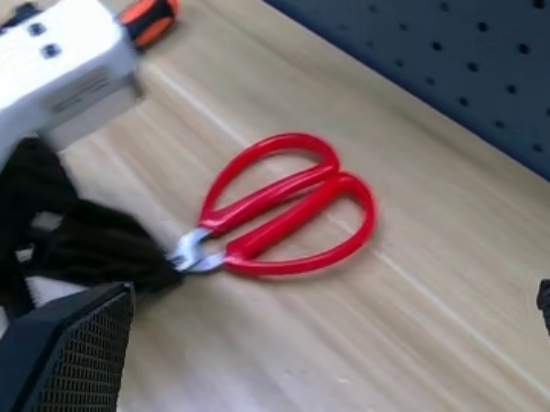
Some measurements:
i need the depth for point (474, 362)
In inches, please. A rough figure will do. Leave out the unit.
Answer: 11
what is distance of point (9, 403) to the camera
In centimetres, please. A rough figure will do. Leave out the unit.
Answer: 6
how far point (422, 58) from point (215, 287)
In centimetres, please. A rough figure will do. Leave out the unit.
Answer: 18
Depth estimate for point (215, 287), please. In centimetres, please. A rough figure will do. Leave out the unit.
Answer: 30
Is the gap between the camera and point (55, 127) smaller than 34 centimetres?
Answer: Yes.
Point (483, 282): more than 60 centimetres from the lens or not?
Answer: No.
